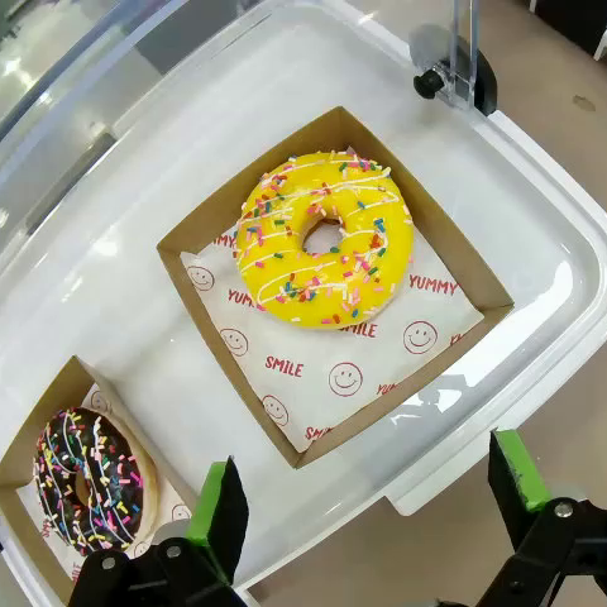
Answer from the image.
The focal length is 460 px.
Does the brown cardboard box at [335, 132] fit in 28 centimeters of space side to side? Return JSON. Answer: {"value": true}
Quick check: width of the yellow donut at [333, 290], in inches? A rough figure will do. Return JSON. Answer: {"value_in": 3}
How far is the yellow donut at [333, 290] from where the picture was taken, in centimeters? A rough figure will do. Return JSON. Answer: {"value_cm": 21}
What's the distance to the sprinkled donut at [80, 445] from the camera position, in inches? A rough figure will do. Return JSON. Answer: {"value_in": 9}
